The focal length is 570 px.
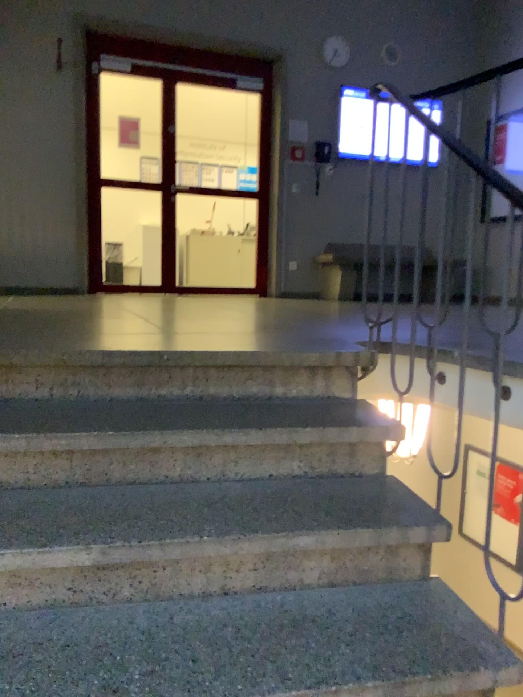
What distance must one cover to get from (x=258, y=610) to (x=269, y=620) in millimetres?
46

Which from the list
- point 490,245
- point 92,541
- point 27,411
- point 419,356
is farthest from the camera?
point 419,356

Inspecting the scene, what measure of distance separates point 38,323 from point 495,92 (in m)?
1.80

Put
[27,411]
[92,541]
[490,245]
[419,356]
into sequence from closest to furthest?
[92,541] < [490,245] < [27,411] < [419,356]

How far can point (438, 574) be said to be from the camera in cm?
159

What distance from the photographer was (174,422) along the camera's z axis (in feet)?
5.37

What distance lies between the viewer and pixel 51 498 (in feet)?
4.81

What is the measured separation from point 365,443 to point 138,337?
0.90 meters

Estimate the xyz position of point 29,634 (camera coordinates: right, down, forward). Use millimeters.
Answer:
(-481, 612, 1189)

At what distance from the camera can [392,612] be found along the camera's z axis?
1315 millimetres

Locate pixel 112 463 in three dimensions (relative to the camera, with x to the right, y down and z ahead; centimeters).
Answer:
(-42, 34, 159)

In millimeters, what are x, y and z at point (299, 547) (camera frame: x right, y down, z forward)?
(93, 491, 1356)

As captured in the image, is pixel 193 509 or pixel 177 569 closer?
pixel 177 569

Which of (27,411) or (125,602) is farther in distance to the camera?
(27,411)

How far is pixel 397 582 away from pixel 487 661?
300mm

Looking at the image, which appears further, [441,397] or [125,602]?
[441,397]

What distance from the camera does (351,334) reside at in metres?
2.25

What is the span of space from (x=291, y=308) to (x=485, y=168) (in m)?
1.98

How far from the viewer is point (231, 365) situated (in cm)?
188

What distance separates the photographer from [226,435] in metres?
1.60

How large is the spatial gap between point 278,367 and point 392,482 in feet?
1.73

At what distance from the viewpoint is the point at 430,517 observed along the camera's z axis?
4.82 feet

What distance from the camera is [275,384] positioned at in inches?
75.2
